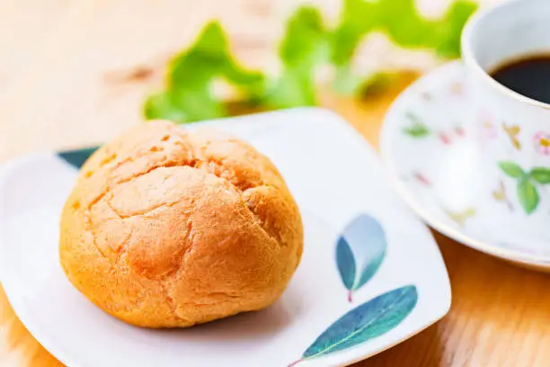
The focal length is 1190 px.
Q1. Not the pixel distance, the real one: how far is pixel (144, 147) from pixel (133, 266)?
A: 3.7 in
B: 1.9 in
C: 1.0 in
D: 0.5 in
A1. B

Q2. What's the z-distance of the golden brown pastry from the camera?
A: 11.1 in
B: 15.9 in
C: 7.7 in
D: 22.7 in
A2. B

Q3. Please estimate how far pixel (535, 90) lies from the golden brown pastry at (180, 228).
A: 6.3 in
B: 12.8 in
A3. A

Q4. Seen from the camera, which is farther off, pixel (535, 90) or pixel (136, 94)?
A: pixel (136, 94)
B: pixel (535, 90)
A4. A

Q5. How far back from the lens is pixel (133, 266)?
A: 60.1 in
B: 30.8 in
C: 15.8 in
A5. C

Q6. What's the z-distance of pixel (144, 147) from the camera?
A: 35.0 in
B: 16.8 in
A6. B

